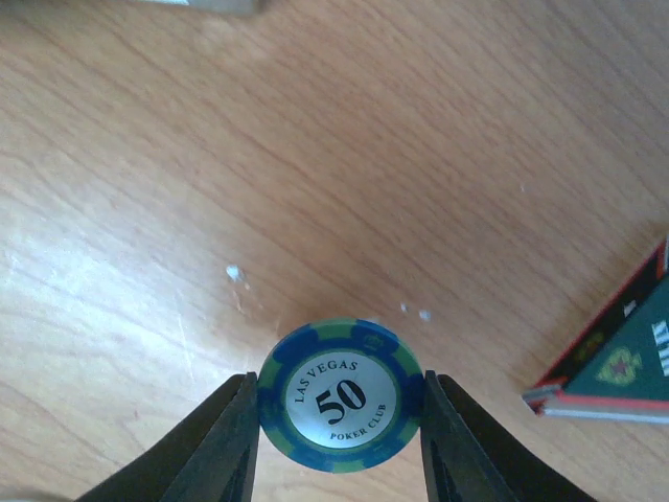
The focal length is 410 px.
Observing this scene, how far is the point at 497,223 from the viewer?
115 millimetres

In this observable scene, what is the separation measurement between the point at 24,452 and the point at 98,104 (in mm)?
103

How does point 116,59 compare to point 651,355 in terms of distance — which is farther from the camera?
point 651,355

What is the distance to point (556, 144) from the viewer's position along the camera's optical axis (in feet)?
0.365

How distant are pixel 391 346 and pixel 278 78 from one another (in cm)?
7.0

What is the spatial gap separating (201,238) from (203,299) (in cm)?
1.7

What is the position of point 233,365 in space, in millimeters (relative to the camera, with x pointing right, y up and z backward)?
(-29, -33, -118)

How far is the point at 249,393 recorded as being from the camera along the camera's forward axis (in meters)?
0.084

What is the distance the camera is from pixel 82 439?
0.393 feet

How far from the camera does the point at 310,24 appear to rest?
9.9 cm

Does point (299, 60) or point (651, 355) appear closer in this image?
point (299, 60)

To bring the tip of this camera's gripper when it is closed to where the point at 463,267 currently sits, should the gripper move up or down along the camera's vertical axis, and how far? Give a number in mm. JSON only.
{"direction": "up", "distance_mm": 29}

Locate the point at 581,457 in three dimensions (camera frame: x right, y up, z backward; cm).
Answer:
(8.3, -7.0, -13.7)

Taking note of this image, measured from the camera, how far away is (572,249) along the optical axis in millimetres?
119

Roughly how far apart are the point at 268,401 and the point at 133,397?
0.168 ft

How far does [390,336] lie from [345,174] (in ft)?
0.144

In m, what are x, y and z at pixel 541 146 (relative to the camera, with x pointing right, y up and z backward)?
(0.056, 0.028, -0.111)

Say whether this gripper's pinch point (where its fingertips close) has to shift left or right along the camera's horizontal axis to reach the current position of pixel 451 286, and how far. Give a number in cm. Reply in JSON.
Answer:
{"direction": "right", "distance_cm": 3.2}

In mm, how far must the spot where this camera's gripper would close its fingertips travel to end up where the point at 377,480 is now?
56

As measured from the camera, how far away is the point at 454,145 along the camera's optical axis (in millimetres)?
109

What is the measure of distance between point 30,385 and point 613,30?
0.608 ft

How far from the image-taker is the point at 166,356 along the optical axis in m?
0.116

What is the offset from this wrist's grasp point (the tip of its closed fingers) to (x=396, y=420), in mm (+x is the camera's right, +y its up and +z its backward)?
(13, -6, 1)

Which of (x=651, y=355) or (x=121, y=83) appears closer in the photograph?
(x=121, y=83)

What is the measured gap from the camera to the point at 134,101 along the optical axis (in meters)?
0.100
